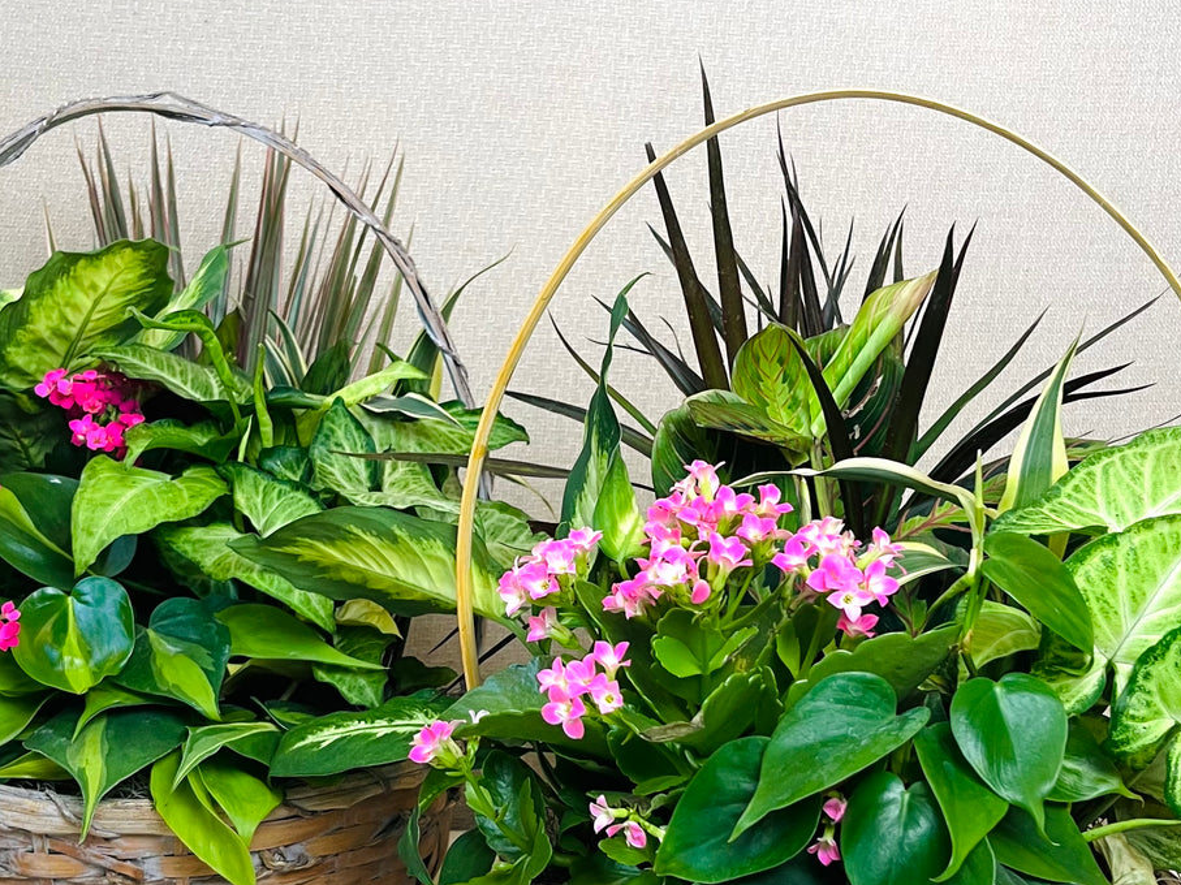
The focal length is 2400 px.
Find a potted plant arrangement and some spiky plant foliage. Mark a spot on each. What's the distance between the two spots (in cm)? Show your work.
Potted plant arrangement: pixel (134, 598), depth ≈ 105.8 cm
Spiky plant foliage: pixel (819, 349), depth ≈ 98.1 cm
Gap across the image ≈ 31.0 cm
Depth gap = 105.8 - 98.1 = 7.7 cm
Total distance = sqrt(gap across the image^2 + depth gap^2) = sqrt(31.0^2 + 7.7^2) = 31.9 cm
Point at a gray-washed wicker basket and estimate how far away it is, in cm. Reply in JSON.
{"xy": [132, 867], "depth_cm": 100.8}
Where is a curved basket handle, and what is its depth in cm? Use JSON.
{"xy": [690, 146], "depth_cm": 89.8}
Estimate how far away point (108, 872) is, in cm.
101.0
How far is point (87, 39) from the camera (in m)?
1.307
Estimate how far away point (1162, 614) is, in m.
0.838
